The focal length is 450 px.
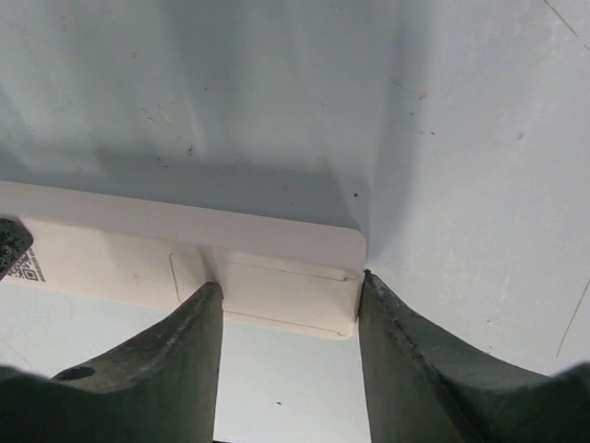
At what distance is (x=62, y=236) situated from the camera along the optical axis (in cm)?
13.7

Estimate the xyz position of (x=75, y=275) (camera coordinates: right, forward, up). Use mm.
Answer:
(-72, 146, -18)

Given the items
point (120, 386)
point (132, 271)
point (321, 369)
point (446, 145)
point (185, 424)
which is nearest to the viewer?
point (120, 386)

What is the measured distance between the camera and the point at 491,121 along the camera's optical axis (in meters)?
0.106

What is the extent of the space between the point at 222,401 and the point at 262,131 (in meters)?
0.133

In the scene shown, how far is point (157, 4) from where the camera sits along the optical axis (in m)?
0.102

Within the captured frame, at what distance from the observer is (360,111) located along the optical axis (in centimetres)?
11.0

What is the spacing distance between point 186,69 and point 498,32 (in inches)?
2.79

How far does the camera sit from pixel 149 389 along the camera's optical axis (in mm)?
69

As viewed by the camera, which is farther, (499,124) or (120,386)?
(499,124)

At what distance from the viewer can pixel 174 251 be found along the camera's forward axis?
0.431ft

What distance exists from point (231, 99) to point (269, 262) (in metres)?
0.045

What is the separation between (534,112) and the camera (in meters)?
0.103

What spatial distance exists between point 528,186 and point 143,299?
0.120m

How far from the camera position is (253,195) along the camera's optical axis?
0.424ft

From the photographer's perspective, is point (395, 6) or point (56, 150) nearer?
point (395, 6)

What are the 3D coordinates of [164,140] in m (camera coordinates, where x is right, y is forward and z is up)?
(-0.036, 0.123, 0.022)

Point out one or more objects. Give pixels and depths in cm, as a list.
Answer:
- bay cover [262,272]: 12.9 cm
